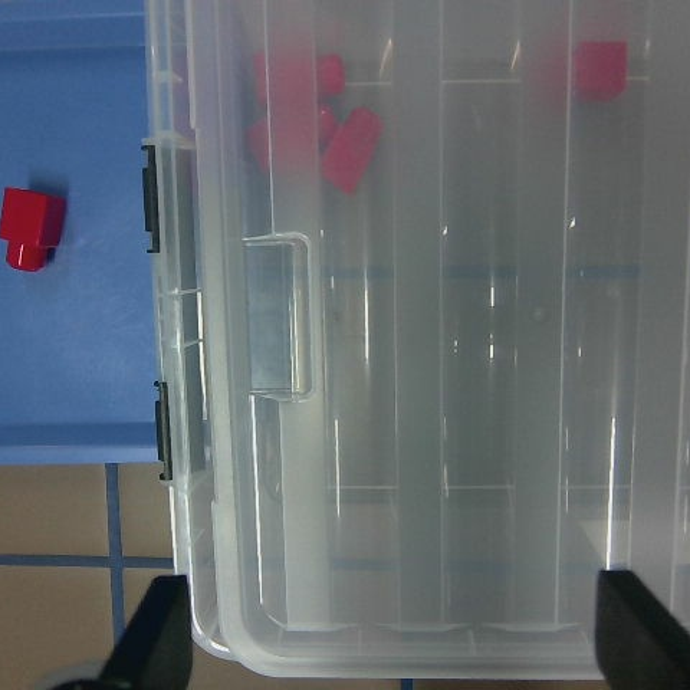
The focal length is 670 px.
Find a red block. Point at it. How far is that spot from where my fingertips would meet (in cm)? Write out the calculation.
Where the fingertips would meet: pixel (389, 586), depth ~ 16.0 cm
Red block: pixel (32, 214), depth ~ 46.5 cm
Ahead = object depth - fingertip depth = 46.5 - 16.0 = 30.5 cm
Right of the fingertips ~ -22.5 cm
Down from the fingertips ~ -15.0 cm
Total distance = sqrt(ahead**2 + right**2 + down**2) = sqrt(30.5**2 + (-22.5)**2 + (-15.0)**2) = 40.8 cm
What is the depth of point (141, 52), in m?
0.472
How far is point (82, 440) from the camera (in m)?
0.501
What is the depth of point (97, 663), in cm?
54.7
